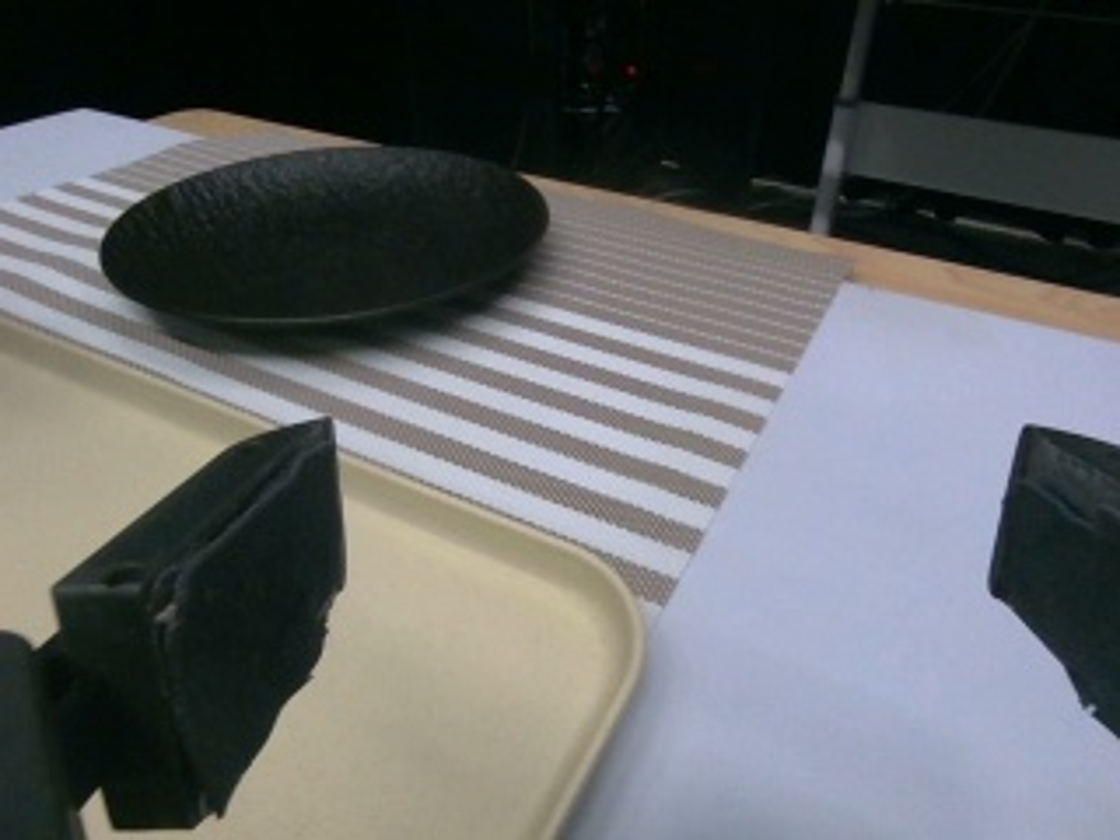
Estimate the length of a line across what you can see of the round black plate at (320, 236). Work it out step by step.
Actual size ≈ 20.3 cm
Edge pixels: (102, 252), (548, 218)
Apparent size = sqrt((548 - 102)^2 + (252 - 218)^2) = 447 px
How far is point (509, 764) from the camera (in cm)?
17.7
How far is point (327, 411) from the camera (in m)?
0.285
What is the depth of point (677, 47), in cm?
173.2
